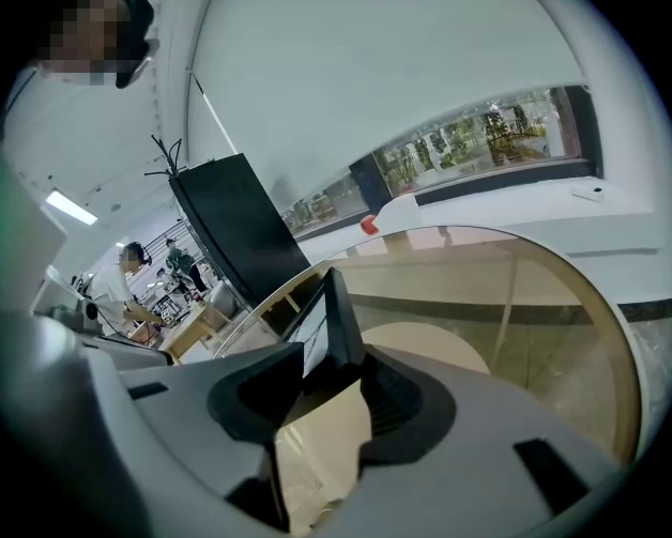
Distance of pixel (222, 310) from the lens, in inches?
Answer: Around 70.2 inches.
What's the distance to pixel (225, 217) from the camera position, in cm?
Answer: Around 62.9 centimeters.
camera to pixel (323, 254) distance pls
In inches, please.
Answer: Around 30.6 inches.
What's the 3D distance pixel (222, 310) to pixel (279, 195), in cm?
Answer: Around 167.1 centimeters.
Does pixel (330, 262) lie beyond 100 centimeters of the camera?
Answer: No.
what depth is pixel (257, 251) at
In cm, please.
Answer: Around 73.6 centimeters.
